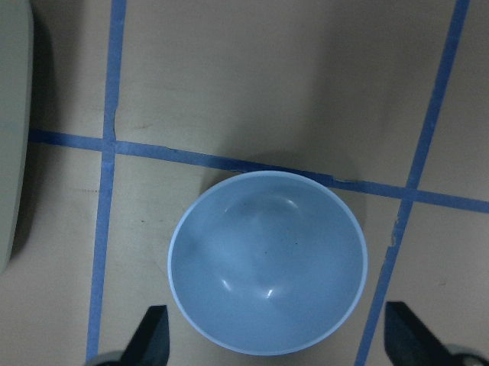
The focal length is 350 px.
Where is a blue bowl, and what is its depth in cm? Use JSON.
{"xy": [267, 257], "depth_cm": 29.3}
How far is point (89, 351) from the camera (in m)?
0.317
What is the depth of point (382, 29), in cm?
25.5
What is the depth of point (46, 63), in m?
0.256
